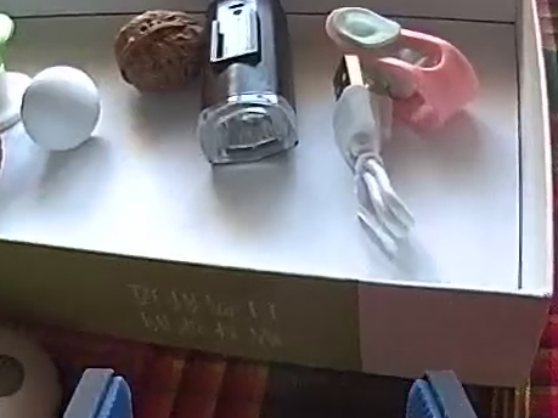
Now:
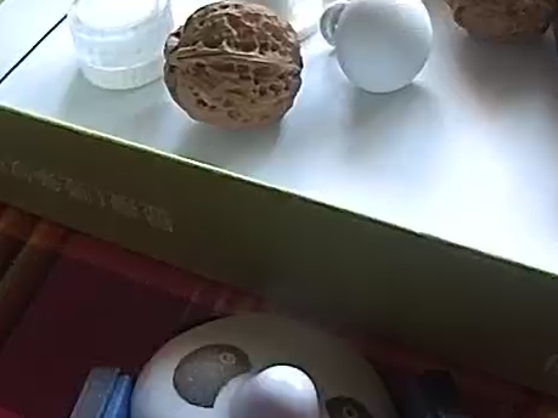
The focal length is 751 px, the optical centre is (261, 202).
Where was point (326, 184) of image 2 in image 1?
[22, 225]
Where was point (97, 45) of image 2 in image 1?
out of view
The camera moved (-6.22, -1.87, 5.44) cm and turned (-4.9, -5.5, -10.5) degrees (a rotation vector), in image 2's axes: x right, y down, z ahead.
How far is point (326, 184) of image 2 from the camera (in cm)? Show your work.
In image 1: (22, 225)
Lens distortion: too large to triangulate
Estimated depth ≈ 16.4 cm
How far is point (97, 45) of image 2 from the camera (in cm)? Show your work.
In image 1: out of view, so can't triangulate
Estimated depth ≈ 17.9 cm
